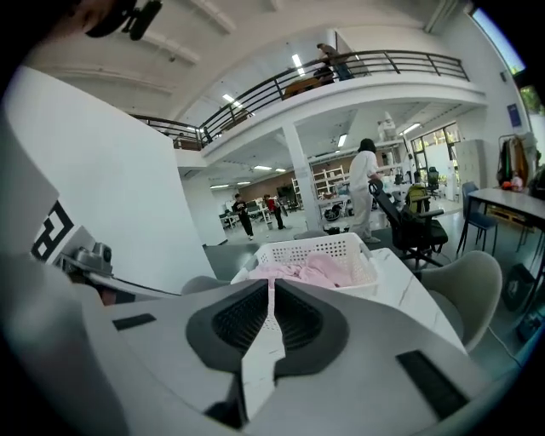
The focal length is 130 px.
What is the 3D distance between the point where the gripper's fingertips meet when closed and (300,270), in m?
0.34

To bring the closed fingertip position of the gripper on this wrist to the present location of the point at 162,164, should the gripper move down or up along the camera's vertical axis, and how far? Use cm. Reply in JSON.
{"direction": "up", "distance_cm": 55.9}

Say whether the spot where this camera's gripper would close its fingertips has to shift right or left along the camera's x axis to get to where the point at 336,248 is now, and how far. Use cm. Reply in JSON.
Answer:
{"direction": "right", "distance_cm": 24.4}

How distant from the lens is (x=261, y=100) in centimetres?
241.3

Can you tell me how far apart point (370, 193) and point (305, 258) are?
1337mm

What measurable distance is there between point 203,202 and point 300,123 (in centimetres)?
412.2

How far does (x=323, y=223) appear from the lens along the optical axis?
2.54m

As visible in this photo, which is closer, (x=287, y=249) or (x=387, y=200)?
(x=287, y=249)

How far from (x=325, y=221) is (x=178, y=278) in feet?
8.31

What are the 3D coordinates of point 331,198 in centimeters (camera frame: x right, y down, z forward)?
(122.1, -35.4, 247.8)

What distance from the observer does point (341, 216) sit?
7.959 ft

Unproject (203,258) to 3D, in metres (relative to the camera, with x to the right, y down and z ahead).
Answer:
(-0.752, 0.463, 1.275)

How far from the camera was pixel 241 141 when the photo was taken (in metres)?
2.70

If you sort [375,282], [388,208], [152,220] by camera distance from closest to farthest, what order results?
[375,282] < [152,220] < [388,208]

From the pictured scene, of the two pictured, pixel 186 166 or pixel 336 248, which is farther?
pixel 186 166

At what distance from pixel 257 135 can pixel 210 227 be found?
3632 millimetres

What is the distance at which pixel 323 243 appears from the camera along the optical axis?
1.474 feet

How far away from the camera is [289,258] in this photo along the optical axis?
0.50m

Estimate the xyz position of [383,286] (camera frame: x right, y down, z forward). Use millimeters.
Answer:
(416, 262, 354)

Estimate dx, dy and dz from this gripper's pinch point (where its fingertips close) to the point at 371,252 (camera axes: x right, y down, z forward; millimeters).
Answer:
(530, 138, 456)

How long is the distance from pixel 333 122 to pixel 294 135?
1.66 m

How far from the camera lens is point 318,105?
73.48 inches

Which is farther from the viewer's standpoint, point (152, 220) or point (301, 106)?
point (301, 106)

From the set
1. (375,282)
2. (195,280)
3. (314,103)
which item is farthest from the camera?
(314,103)

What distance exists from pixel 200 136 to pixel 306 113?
314.3 cm

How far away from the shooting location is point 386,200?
1132 mm

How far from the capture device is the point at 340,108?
1.78 metres
